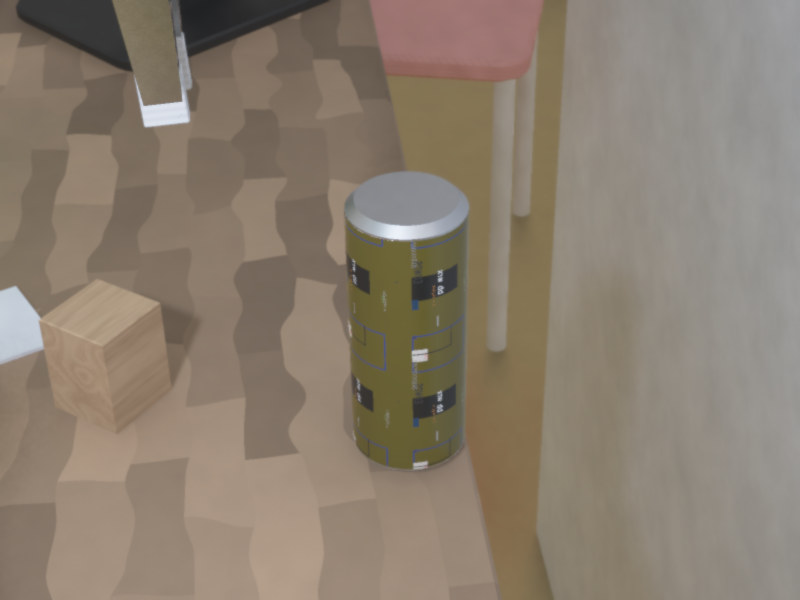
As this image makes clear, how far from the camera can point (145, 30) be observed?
43.5 cm

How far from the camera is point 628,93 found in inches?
44.66

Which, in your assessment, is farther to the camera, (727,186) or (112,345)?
(727,186)

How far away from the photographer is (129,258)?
0.804 metres

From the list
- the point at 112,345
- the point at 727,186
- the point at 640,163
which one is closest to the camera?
the point at 112,345

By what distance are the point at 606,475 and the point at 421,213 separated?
78.2 centimetres

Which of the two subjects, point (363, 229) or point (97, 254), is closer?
point (363, 229)

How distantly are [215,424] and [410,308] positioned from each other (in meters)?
0.140

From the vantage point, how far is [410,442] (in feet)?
2.088

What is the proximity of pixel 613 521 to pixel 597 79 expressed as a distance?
40.5cm

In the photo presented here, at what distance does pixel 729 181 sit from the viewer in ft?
2.936

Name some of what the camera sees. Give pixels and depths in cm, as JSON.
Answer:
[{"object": "block", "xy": [106, 355], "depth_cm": 65.0}]

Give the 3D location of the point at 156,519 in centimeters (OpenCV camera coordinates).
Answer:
(-10.9, 9.8, 62.8)

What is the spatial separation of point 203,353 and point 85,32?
15.91 inches

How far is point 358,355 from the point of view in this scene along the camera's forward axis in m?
0.623

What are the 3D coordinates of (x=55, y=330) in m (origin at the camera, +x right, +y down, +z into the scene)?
(-0.162, 0.014, 0.659)

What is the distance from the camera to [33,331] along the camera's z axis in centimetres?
74.3

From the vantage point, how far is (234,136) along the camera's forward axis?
92.3cm
